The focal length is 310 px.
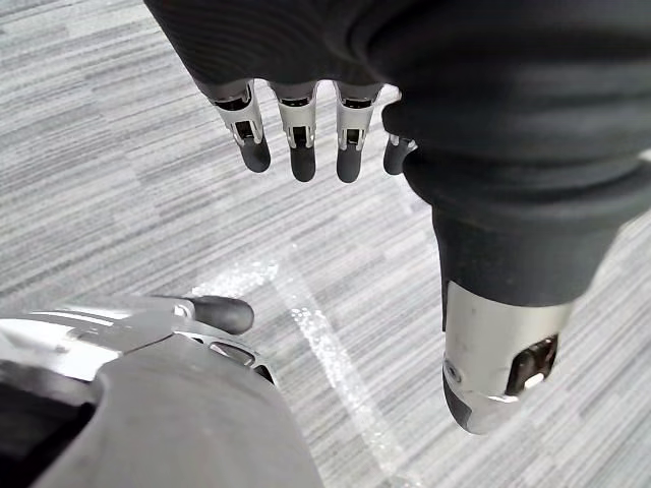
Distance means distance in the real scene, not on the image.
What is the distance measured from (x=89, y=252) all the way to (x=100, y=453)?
542 mm

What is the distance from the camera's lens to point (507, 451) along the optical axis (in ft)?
2.118

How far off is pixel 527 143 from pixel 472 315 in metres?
0.046

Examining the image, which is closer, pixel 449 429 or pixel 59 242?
pixel 59 242

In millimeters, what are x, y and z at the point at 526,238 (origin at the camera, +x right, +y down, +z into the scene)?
(39, -3, 62)

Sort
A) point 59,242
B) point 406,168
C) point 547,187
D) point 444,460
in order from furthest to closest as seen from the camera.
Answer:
point 444,460
point 59,242
point 406,168
point 547,187

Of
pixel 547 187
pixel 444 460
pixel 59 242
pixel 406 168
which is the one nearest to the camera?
pixel 547 187

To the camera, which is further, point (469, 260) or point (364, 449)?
point (364, 449)

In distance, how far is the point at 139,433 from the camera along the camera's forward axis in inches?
3.17

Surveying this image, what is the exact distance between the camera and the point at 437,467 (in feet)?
1.986

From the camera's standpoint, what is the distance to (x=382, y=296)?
610 millimetres

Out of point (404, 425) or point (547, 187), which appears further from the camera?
point (404, 425)

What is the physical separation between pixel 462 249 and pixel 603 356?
943mm

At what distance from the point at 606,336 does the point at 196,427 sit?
974 mm

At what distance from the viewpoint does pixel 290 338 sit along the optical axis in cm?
56.0

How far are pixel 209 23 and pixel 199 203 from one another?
0.508 m

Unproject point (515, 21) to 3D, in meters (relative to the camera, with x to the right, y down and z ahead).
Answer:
(0.025, -0.032, 0.042)

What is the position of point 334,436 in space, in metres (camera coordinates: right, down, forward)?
(0.000, 0.336, 0.562)

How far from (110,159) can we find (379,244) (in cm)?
49.5

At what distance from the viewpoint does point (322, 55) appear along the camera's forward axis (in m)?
0.077

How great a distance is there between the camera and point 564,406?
694 mm

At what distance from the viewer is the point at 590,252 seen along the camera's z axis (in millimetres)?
63

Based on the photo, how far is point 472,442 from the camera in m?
0.629
